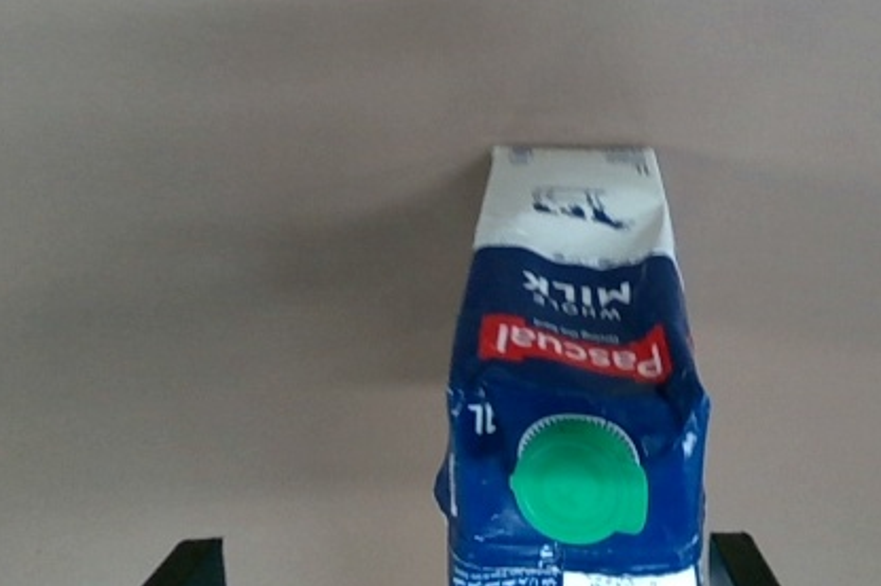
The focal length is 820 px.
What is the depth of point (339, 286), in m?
0.417
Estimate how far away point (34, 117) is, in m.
0.385
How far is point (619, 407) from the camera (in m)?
0.216
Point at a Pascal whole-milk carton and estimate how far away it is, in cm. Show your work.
Position in the image: (570, 481)
Opposite edges: (452, 376), (702, 387)
Span in the image = √((702 − 452)² + (387 − 376)²) = 250 px
Physical span ≈ 6.7 cm
Depth = focal length × physical span ÷ span in the image = 820 × 6.7 ÷ 250 = 22.0 cm
